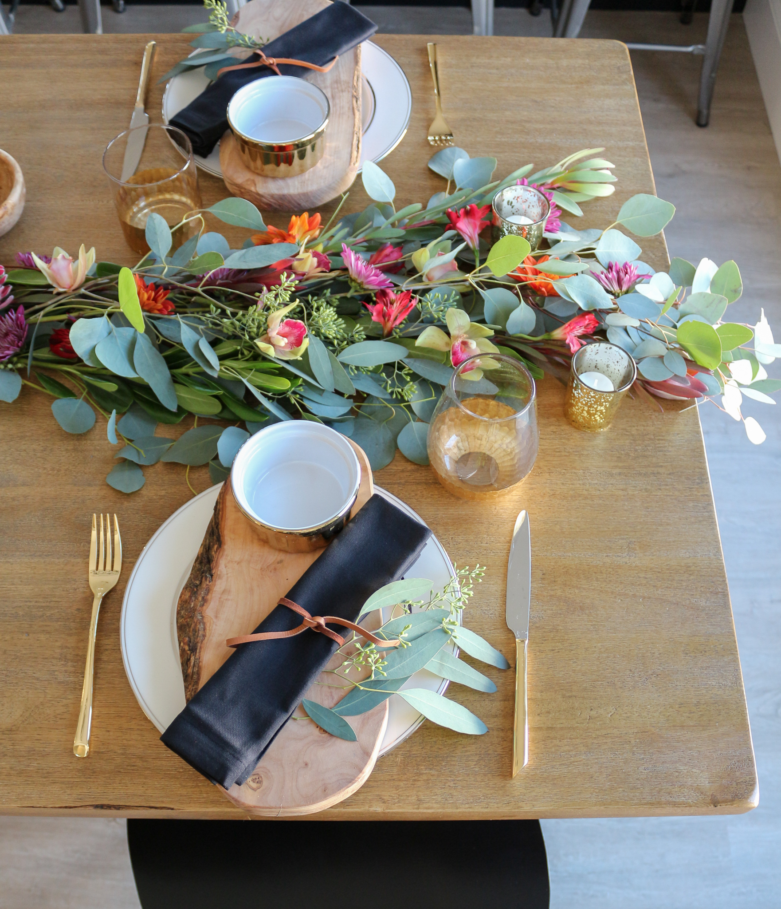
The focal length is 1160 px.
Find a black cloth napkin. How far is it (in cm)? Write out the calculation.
Location: (300, 658)
Edge pixels: (194, 764), (403, 514)
Size in the image = sqrt((403 - 194)^2 + (764 - 514)^2) = 326 px
Physical size ≈ 24.6 cm
Depth = focal length * physical size / size in the image = 1160 * 24.6 / 326 = 87.5 cm
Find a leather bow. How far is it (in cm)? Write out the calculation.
Location: (314, 626)
Edge pixels: (229, 638), (398, 638)
Size in the image = 398 - 229 = 169 px
Physical size ≈ 12.7 cm
Depth = focal length * physical size / size in the image = 1160 * 12.7 / 169 = 87.2 cm
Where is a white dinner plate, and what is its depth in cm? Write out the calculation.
Location: (161, 616)
Edge pixels: (123, 608), (447, 682)
Size in the image = sqrt((447 - 123)^2 + (682 - 608)^2) = 332 px
Physical size ≈ 26.7 cm
Depth = focal length * physical size / size in the image = 1160 * 26.7 / 332 = 93.3 cm
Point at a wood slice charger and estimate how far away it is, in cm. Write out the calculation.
Location: (236, 611)
Edge pixels: (222, 485), (318, 810)
Size in the image = sqrt((318 - 222)^2 + (810 - 485)^2) = 339 px
Physical size ≈ 26.2 cm
Depth = focal length * physical size / size in the image = 1160 * 26.2 / 339 = 89.7 cm
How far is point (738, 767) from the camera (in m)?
0.887
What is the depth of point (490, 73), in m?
1.300
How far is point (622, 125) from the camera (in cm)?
125.9
